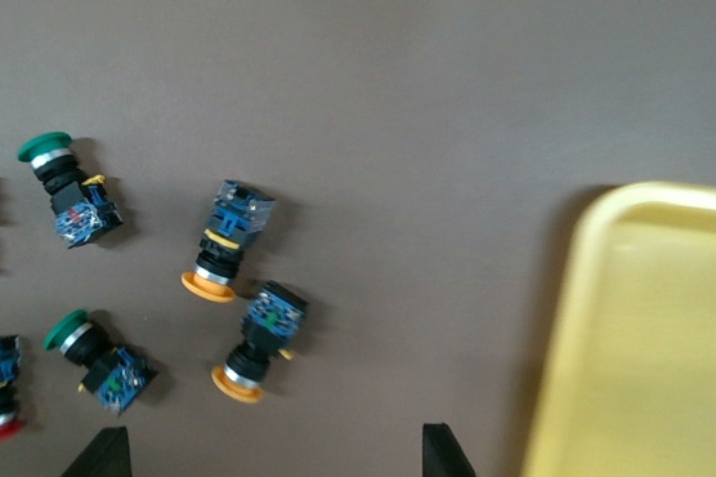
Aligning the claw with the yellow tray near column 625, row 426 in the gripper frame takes 8.7 in to the right and 2.8 in down.
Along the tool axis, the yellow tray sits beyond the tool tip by 6.0 in.
